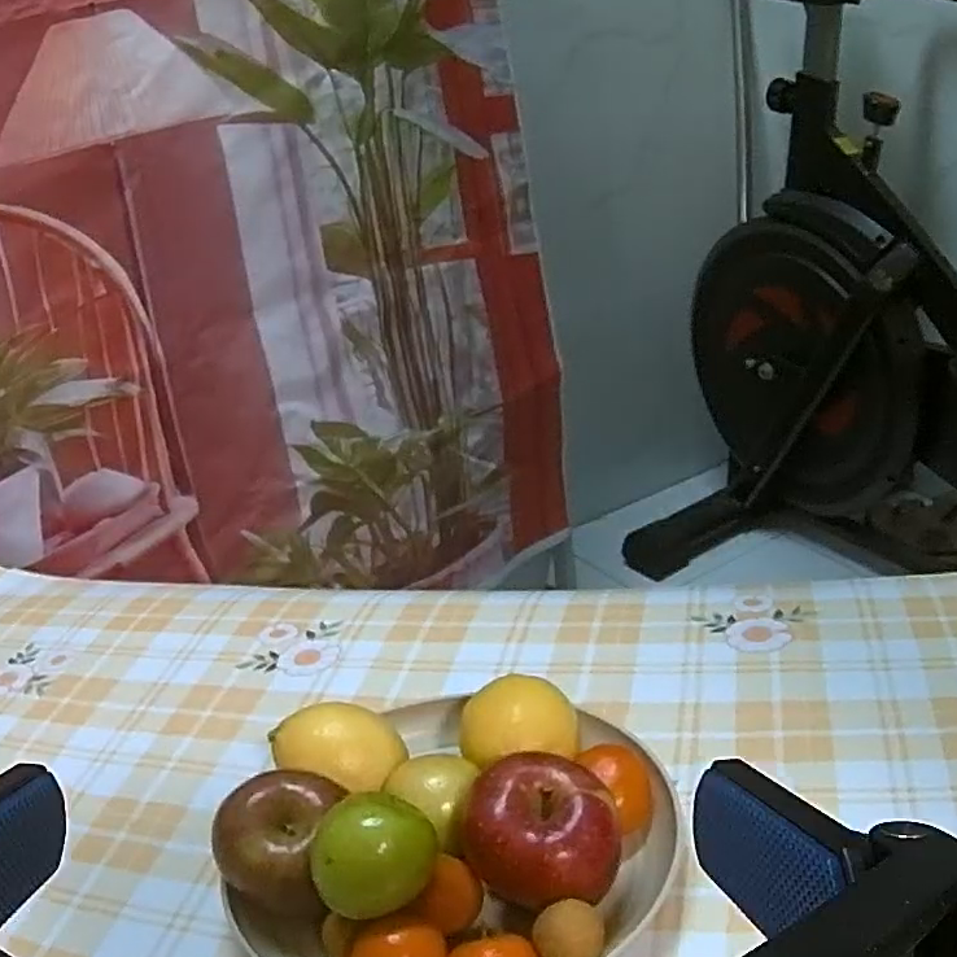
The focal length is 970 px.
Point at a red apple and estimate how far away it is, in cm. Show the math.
Pixel: (542, 821)
Edge pixels: (462, 831), (619, 831)
Size in pixels = 619 - 462 = 157 px
Real size: about 5.9 cm
Depth = focal length * real size / size in pixels = 970 * 5.9 / 157 = 36.5 cm
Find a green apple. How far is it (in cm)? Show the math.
Pixel: (376, 850)
Edge pixels: (314, 838), (430, 876)
Size in pixels = sqrt((430 - 314)^2 + (876 - 838)^2) = 122 px
Real size: about 4.4 cm
Depth = focal length * real size / size in pixels = 970 * 4.4 / 122 = 35.0 cm
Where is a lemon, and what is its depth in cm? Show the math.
Pixel: (348, 744)
Edge pixels: (280, 725), (400, 763)
Size in pixels = sqrt((400 - 280)^2 + (763 - 725)^2) = 126 px
Real size: about 5.7 cm
Depth = focal length * real size / size in pixels = 970 * 5.7 / 126 = 43.9 cm
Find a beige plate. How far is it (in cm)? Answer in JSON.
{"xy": [283, 949], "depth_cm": 36.5}
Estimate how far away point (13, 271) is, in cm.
76.1
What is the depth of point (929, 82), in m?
1.191
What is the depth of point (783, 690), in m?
0.465
